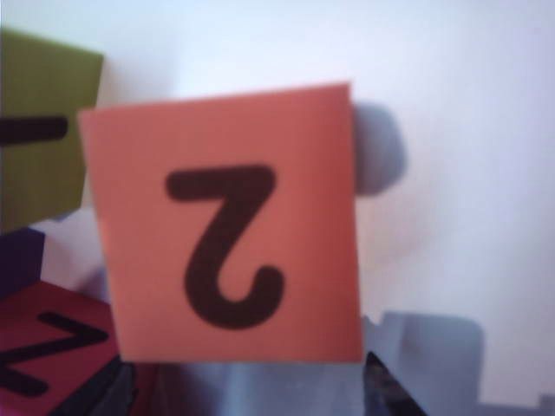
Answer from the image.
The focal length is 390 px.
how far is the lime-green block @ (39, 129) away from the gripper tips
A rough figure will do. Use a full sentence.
From the end effector fingertips to the lime-green block @ (39, 129) it is 81 mm.
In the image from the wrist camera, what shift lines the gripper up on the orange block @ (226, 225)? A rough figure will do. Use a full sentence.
The alignment correction needed for the orange block @ (226, 225) in the gripper's own frame is 1 mm left and 42 mm up.
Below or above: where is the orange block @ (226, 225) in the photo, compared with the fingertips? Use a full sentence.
In the photo, the orange block @ (226, 225) is above the fingertips.
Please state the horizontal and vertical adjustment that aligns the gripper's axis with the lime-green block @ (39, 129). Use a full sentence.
The sideways and vertical offset from the gripper's axis to the lime-green block @ (39, 129) is 55 mm left and 47 mm up.
